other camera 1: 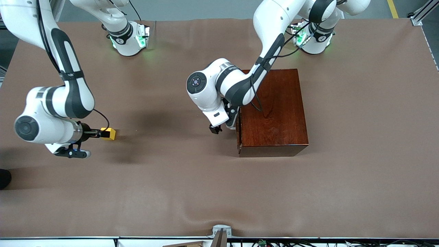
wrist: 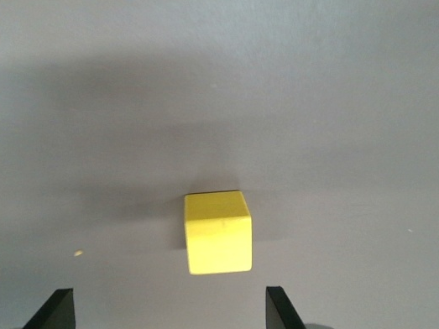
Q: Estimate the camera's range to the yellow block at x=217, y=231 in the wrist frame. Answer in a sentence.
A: The depth of the yellow block at x=217, y=231 in the wrist frame is 9.8 in.
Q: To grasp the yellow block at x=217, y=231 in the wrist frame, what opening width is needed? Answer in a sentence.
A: For the yellow block at x=217, y=231 in the wrist frame, the width is 2.0 in.
